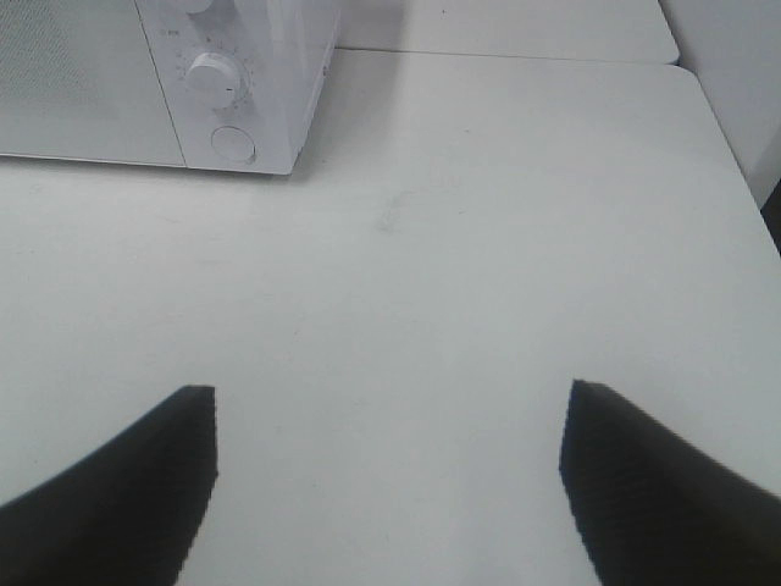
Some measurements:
remaining fingertip advance to the microwave located at (197,84)? Counting only the direction the gripper points, the microwave located at (197,84) is ahead of the jaw tips by 36.8 centimeters.
Give the two-axis move, ignoring depth, that centers the gripper on the microwave located at (197,84). Relative to where the gripper currently aims, the microwave located at (197,84) lies 13.4 centimeters left and 3.9 centimeters up.
How far left or right of the fingertips is the round button located at (232,143)? The off-center distance of the round button located at (232,143) from the gripper centerline is 12.2 centimeters left.
How far in front of the tool tip does the round button located at (232,143) sit along the gripper's axis, ignoring sideways offset? Projected onto the approach axis, the distance from the fingertips to the round button located at (232,143) comes to 41.0 centimeters.
